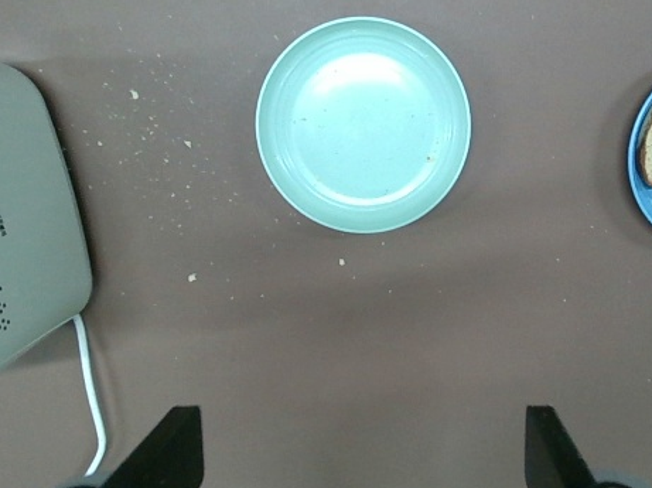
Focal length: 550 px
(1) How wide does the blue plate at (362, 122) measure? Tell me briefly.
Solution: About 19.8 centimeters across.
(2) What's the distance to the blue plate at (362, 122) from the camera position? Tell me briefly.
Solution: About 52.3 centimeters from the camera.
